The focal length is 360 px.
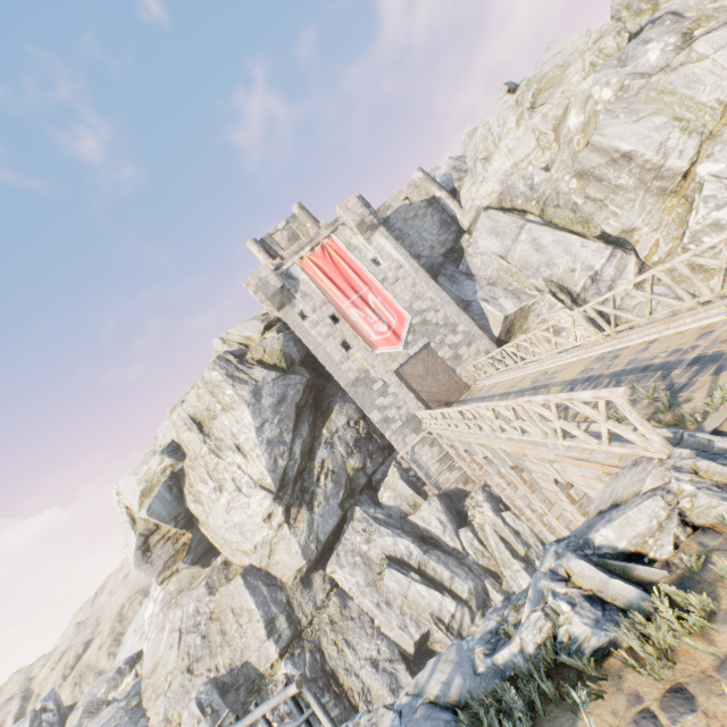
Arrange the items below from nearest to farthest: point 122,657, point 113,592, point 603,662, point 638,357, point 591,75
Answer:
point 603,662 < point 638,357 < point 591,75 < point 122,657 < point 113,592

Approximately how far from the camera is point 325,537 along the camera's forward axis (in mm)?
20984

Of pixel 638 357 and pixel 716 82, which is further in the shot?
pixel 716 82

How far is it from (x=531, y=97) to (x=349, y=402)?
24.0 m

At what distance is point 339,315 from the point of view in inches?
927

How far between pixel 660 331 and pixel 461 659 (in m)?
7.97

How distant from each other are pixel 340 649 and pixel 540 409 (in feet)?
61.5

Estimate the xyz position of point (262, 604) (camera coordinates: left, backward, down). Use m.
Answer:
(5.67, -20.48, 13.60)

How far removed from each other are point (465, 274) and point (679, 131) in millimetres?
12483

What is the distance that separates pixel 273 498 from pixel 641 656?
20211mm

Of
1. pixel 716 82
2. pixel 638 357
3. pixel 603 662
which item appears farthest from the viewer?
pixel 716 82

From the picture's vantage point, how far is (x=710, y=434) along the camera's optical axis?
4.57 meters

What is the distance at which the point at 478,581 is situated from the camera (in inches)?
717

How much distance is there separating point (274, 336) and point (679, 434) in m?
23.4

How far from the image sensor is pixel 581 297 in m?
21.3

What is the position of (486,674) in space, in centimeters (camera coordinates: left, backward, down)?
(-137, -403, 344)

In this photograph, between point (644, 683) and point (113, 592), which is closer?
point (644, 683)

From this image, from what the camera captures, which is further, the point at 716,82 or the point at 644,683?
the point at 716,82

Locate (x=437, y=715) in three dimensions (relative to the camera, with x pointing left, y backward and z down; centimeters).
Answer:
(-82, -401, 388)

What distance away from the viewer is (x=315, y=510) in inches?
841

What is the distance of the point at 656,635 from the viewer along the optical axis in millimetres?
2961

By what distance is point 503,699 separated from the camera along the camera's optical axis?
3498mm

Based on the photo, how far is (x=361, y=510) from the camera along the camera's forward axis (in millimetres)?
21766
